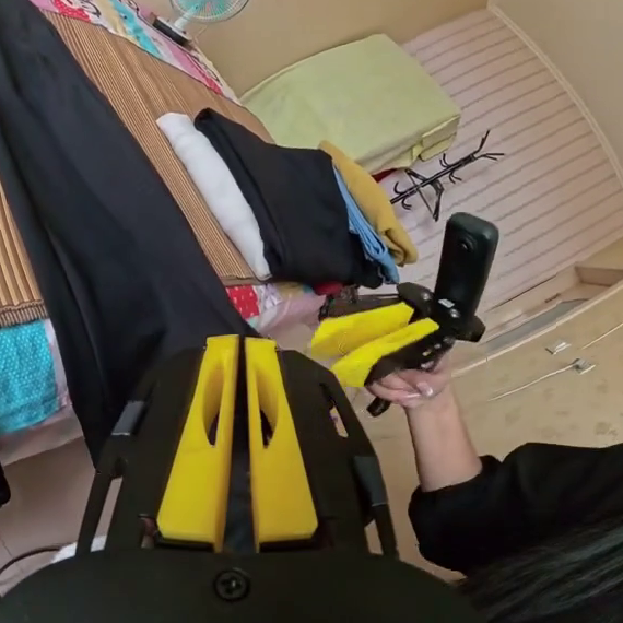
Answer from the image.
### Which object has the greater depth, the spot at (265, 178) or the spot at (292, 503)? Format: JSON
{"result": "spot at (265, 178)"}

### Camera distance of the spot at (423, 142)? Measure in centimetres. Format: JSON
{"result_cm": 222}

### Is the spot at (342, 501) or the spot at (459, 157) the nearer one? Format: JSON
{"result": "spot at (342, 501)"}

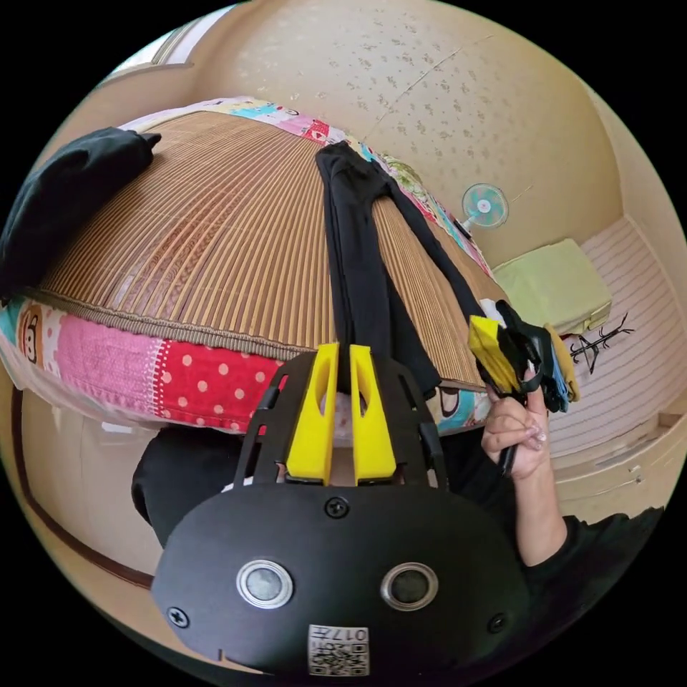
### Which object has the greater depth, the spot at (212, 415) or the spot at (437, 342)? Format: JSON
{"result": "spot at (437, 342)"}

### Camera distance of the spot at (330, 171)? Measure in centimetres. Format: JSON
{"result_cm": 42}

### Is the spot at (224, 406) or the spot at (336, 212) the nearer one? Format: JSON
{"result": "spot at (224, 406)"}

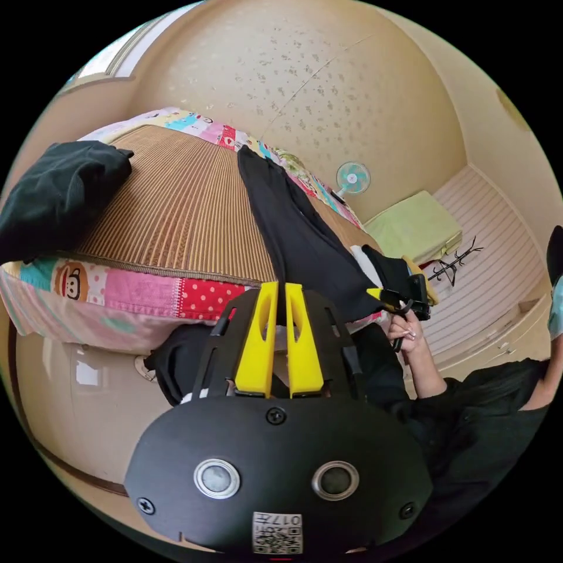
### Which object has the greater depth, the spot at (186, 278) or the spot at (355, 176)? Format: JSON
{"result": "spot at (355, 176)"}

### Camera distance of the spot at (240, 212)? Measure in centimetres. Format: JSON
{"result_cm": 48}

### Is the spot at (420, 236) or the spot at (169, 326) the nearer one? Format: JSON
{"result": "spot at (169, 326)"}

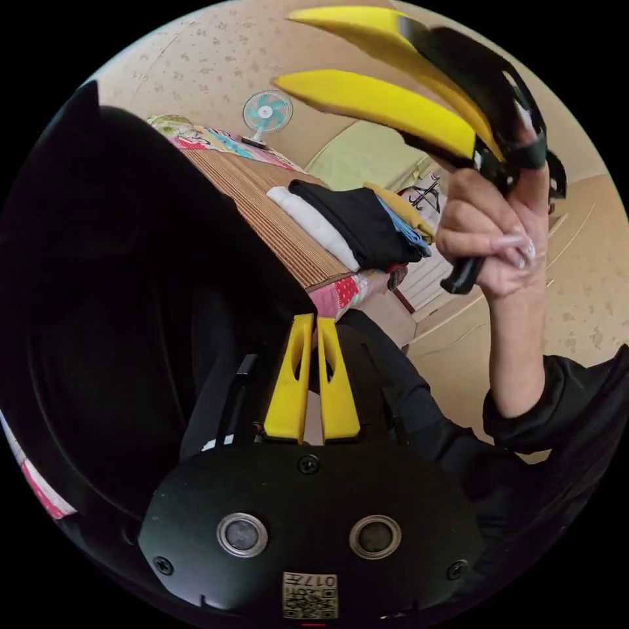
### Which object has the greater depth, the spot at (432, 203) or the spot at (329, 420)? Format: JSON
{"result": "spot at (432, 203)"}

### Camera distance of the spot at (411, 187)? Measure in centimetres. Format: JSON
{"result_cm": 186}

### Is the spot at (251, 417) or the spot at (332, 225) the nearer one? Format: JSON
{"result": "spot at (251, 417)"}

